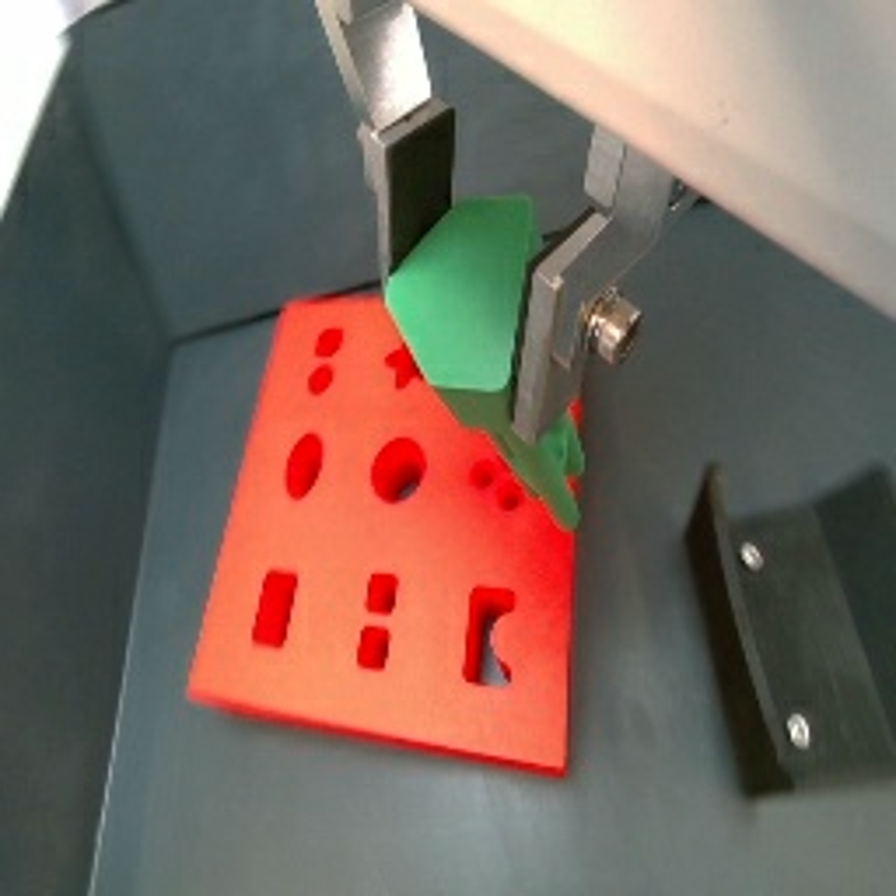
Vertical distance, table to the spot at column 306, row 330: 2 inches.
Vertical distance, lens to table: 14 inches.
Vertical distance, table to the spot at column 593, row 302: 11 inches.
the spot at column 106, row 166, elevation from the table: 4 inches.
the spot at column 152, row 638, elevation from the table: 0 inches.
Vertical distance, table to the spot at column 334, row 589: 2 inches.
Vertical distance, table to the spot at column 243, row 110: 4 inches.
